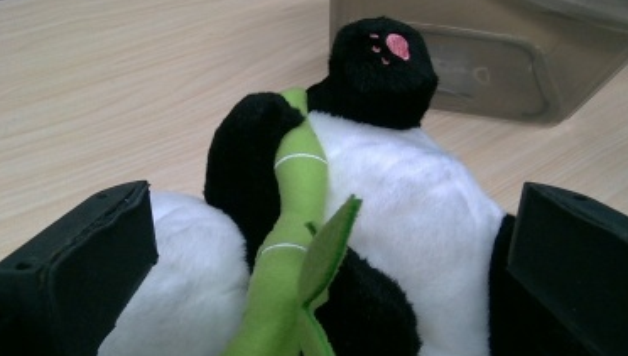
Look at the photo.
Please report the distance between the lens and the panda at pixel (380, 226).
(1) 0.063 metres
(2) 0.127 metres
2

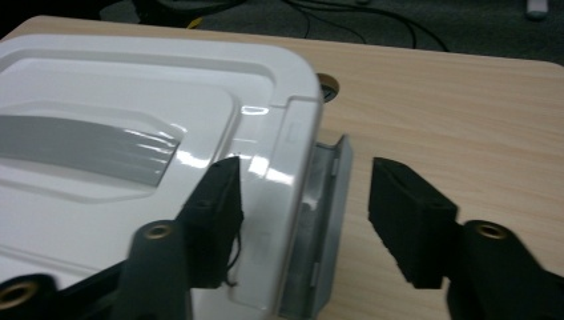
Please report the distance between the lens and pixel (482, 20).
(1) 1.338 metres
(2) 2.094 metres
1

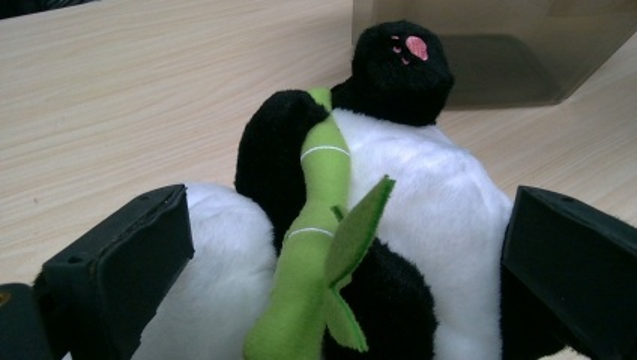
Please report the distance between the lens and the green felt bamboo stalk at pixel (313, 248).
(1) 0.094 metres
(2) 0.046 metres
1

